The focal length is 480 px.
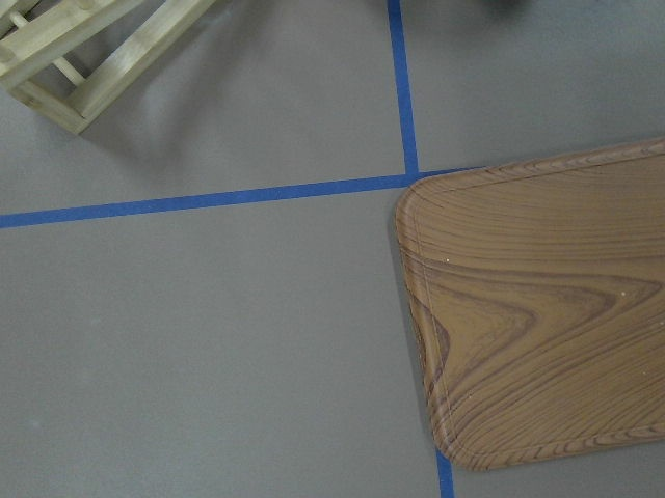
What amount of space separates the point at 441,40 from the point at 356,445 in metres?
0.32

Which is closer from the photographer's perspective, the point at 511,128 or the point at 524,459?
the point at 524,459

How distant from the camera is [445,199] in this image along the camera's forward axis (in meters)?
0.36

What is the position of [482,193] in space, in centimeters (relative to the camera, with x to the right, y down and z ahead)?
(11.1, -4.3, 35.7)

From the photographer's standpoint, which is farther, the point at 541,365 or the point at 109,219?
the point at 109,219

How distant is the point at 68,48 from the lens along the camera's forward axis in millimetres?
301

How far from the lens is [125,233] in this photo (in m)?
0.37

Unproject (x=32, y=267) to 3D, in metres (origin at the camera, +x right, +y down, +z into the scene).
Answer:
(-0.233, 0.012, 0.374)

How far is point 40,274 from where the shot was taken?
37.3 cm

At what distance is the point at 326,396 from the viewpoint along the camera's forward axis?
0.36 m

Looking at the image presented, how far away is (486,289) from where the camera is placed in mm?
353

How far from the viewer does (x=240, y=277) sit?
0.37 metres

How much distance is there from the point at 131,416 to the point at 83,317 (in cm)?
8.4

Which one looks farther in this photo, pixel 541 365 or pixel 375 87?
pixel 375 87

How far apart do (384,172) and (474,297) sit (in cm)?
11.5

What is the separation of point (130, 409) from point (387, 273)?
0.22 metres

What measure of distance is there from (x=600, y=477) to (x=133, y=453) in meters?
0.35

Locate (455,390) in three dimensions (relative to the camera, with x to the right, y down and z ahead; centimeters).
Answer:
(8.9, 10.0, 34.9)

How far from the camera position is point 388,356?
1.189 ft

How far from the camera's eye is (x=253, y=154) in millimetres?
375

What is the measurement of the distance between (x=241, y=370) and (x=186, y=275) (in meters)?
0.08
